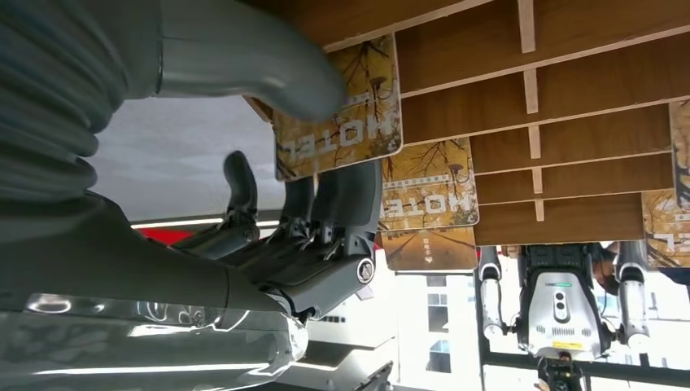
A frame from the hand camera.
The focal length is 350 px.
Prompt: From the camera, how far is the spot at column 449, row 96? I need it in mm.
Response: The camera is separated from the spot at column 449, row 96 by 120 millimetres.

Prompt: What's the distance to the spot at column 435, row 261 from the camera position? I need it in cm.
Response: The spot at column 435, row 261 is at a depth of 18.6 centimetres.

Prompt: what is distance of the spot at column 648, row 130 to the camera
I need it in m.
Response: Measured from the camera, the spot at column 648, row 130 is 0.110 metres away.

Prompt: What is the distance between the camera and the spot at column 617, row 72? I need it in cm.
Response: From the viewpoint of this photo, the spot at column 617, row 72 is 9.7 centimetres away.

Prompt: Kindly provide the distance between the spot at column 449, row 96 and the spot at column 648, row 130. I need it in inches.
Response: The spot at column 449, row 96 and the spot at column 648, row 130 sit about 2.5 inches from each other.

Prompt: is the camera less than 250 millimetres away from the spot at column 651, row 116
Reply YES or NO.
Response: YES

